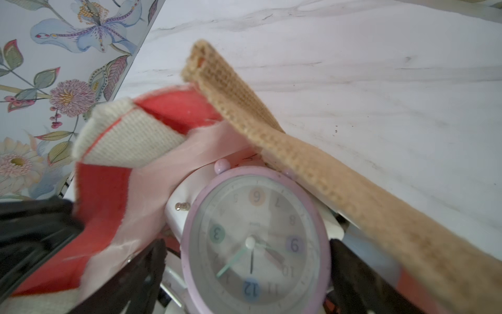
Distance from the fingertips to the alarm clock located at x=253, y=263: 0.3 inches.
